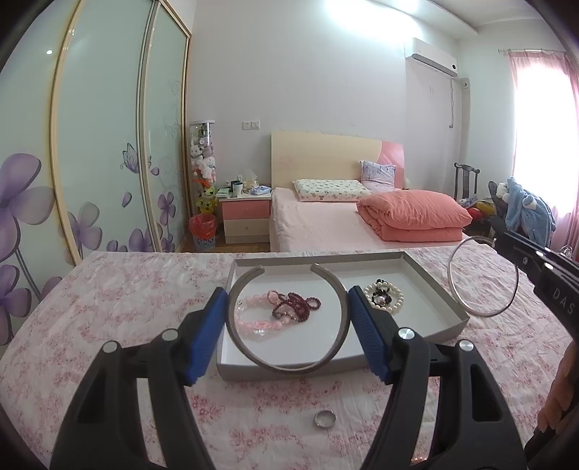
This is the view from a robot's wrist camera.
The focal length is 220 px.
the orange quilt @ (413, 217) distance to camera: 113.2 cm
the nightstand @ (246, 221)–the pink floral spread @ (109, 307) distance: 176.8 cm
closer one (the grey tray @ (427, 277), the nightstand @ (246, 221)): the grey tray
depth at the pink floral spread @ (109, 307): 26.5 cm
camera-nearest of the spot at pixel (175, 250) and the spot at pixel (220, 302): the spot at pixel (220, 302)
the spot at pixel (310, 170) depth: 216.7 cm
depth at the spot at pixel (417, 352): 6.0 cm
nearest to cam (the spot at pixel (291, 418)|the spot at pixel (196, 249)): the spot at pixel (291, 418)
